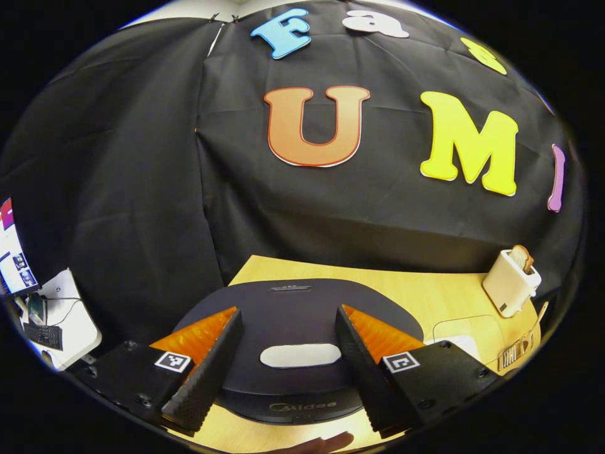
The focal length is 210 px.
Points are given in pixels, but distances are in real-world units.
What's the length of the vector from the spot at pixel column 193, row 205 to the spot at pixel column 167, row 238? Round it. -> ~17 cm
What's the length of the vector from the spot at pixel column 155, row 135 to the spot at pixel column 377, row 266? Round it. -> ~88 cm
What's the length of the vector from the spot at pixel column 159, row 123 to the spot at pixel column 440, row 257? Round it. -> ~104 cm
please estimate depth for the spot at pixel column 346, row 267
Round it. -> ~61 cm
